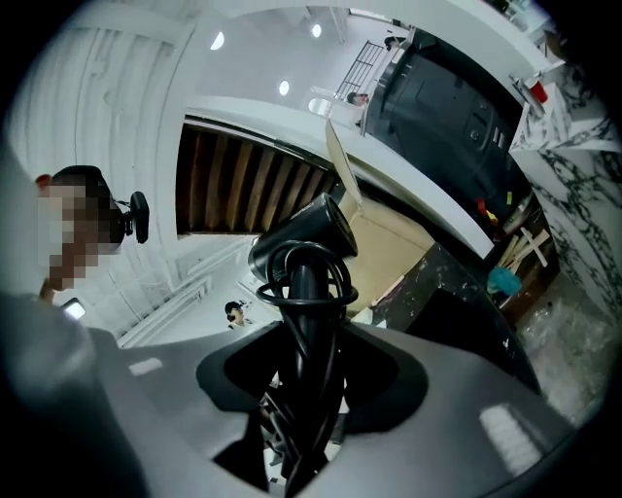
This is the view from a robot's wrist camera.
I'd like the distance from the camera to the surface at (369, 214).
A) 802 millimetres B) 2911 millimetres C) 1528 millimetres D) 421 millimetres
D

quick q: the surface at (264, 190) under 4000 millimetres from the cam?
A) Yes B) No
A

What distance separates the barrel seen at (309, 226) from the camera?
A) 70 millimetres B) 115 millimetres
B

